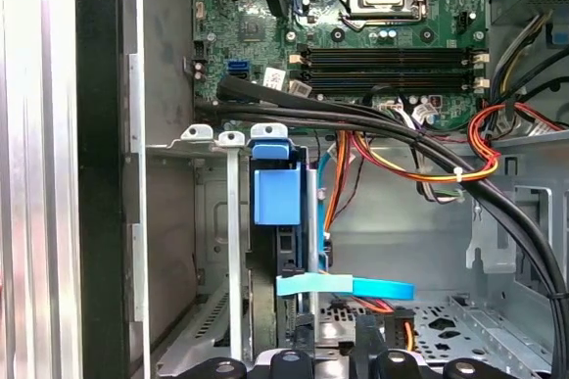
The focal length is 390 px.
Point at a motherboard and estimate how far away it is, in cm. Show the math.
Position in the image: (334, 19)
Edge pixels: (194, 33), (486, 33)
Apparent size = 486 − 194 = 292 px
Actual size ≈ 24.5 cm
Distance from the camera = focal length × actual size / apparent size = 390 × 24.5 / 292 = 32.7 cm
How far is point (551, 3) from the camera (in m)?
0.29
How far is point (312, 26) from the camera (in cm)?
32.3
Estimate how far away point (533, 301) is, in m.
0.27
